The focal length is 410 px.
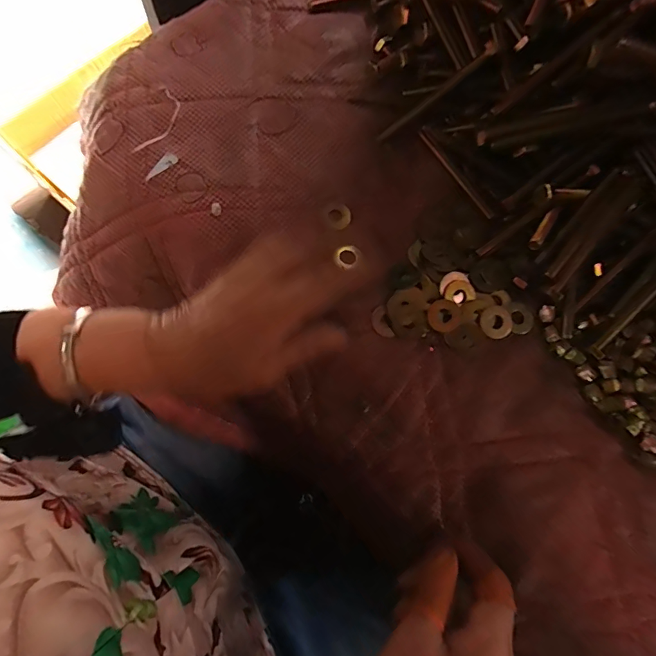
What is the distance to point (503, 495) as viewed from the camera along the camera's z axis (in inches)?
10.86

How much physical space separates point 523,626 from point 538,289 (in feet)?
0.757

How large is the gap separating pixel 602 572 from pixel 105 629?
289mm

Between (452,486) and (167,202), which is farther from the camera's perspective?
(167,202)

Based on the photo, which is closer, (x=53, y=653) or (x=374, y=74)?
(x=53, y=653)

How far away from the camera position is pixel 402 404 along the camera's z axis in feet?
0.947

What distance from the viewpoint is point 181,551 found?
0.279m

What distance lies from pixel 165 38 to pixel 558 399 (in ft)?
1.415

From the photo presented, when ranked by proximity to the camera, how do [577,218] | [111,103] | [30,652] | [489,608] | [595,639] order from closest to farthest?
[30,652], [489,608], [595,639], [577,218], [111,103]

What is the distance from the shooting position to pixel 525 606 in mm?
266

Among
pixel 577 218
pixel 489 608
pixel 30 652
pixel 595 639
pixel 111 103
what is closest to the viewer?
pixel 30 652

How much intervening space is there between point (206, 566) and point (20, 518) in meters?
0.126

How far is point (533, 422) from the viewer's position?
0.941ft

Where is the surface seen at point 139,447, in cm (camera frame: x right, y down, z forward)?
(-16.0, 10.1, 34.6)

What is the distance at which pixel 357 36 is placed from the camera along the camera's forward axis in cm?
37.0

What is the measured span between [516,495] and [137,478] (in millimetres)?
290

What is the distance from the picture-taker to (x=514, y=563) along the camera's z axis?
27.0 centimetres

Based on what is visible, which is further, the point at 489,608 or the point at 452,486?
the point at 452,486

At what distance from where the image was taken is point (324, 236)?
0.827 ft

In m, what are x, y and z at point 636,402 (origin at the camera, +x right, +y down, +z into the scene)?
(0.223, 0.054, 0.296)

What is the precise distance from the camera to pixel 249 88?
34.3cm

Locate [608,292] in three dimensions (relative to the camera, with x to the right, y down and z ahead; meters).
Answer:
(0.213, -0.027, 0.312)

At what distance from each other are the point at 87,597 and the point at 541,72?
1.394 feet
